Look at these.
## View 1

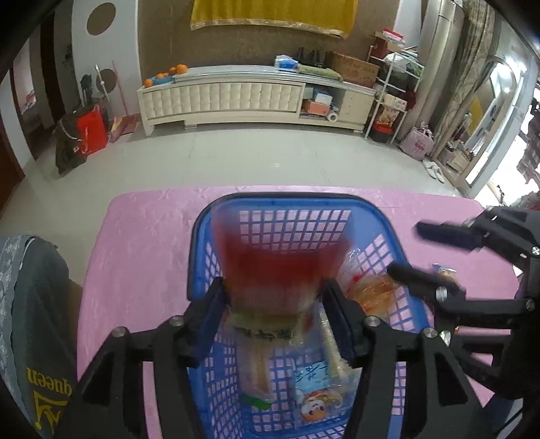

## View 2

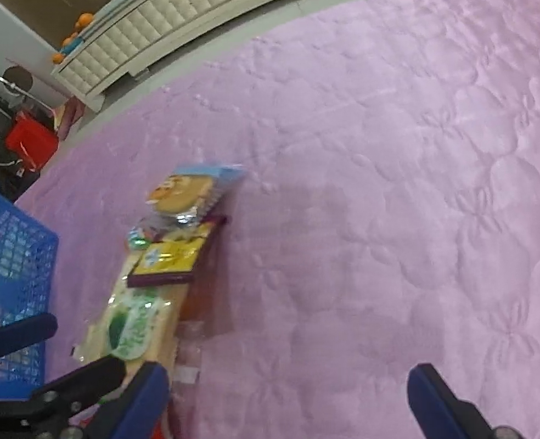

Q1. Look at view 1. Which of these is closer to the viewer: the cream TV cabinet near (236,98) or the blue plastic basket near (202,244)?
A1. blue plastic basket

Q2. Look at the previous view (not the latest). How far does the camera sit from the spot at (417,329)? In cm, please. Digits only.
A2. 12.4

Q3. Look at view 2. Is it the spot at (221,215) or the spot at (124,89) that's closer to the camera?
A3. spot at (221,215)

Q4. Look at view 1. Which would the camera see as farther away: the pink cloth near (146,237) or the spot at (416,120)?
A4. spot at (416,120)

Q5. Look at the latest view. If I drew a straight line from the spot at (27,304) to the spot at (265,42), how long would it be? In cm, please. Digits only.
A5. 41.4

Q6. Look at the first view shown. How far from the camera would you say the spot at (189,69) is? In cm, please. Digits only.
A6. 105.8

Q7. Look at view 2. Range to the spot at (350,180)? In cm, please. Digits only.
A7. 23.5

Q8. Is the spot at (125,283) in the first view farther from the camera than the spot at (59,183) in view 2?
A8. no

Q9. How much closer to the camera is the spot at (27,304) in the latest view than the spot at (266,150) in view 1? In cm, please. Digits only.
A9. 87.8

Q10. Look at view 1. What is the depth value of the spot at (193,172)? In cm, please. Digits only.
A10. 101.3

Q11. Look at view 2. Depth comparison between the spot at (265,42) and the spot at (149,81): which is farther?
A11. spot at (149,81)

